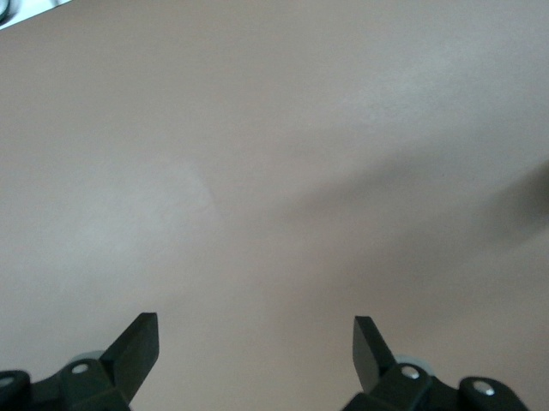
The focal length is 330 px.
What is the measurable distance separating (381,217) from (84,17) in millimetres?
447

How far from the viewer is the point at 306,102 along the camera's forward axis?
1.390 feet

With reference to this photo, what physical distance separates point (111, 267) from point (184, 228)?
0.108 meters

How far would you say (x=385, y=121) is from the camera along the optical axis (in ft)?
1.415

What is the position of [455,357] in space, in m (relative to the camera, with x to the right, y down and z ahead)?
(0.253, 0.212, 0.469)

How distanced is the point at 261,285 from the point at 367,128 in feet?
0.821

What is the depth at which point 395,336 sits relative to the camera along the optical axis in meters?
0.461

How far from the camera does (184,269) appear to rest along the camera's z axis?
1.434 ft

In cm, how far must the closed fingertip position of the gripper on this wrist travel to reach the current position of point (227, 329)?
30.6

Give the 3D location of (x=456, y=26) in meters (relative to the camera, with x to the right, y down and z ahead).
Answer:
(0.231, -0.236, 0.424)

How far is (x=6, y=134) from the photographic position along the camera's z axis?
1.341 ft

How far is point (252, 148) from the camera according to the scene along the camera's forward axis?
16.77 inches

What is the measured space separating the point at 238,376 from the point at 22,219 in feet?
1.147

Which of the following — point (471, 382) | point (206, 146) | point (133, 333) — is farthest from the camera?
point (206, 146)

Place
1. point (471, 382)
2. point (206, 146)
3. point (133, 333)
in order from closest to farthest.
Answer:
point (471, 382) → point (133, 333) → point (206, 146)

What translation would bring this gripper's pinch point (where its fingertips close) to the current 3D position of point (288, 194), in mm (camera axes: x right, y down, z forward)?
(25, -81, 270)

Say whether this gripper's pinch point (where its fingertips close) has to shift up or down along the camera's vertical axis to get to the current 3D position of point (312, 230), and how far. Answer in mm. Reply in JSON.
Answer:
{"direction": "up", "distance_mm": 34}

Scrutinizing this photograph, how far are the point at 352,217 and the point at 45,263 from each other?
0.404 metres

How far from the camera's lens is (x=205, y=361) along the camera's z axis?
451 millimetres

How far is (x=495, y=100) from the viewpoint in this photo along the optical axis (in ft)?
1.430

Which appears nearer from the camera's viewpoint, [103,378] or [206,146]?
[103,378]

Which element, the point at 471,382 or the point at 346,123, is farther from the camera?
the point at 346,123

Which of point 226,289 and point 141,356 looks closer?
point 141,356

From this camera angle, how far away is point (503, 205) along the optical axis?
450 mm

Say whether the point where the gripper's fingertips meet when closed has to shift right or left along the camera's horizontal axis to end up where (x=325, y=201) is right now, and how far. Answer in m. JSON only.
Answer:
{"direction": "right", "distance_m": 0.074}

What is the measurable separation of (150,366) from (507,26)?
54.7 cm

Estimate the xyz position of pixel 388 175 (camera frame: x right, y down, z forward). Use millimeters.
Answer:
(146, -44, 438)
